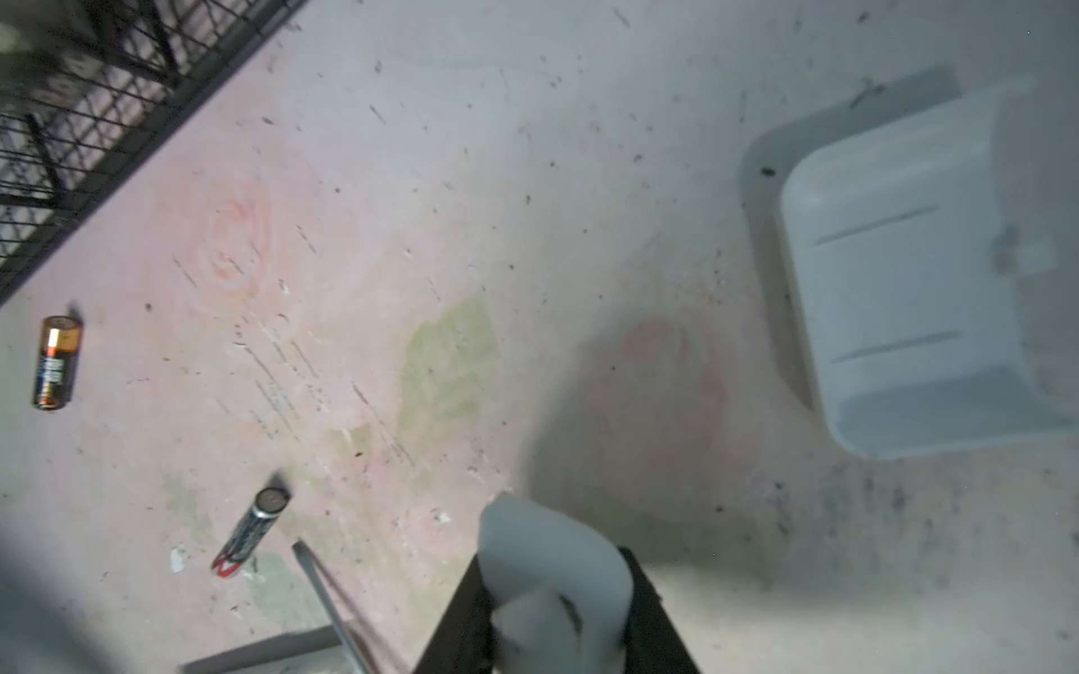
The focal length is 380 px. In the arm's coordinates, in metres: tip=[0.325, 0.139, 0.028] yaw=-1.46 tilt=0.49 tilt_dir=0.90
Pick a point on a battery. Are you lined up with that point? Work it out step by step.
Battery: at (271, 499)
Spot straight below the gripper: (545, 570)
Error right in the picture ≈ -0.107 m
Error up in the picture ≈ -0.003 m
Picture right, in the arm's axes = (cos(yaw), sin(yaw)) = (cos(-1.46), sin(-1.46)) = (0.111, -0.994)
Picture up, in the arm's axes = (-sin(yaw), cos(yaw)) = (0.994, 0.111)
Move = error right * picture right + error up * picture up = -0.107 * (0.111, -0.994) + (-0.003) * (0.994, 0.111) = (-0.015, 0.106) m
Target = tip + move = (0.325, 0.139) + (-0.015, 0.106) = (0.310, 0.245) m
Length of the move = sqrt((-0.015)^2 + 0.106^2) = 0.107 m
Lined up (within 0.02 m)? 0.107 >= 0.02, so no
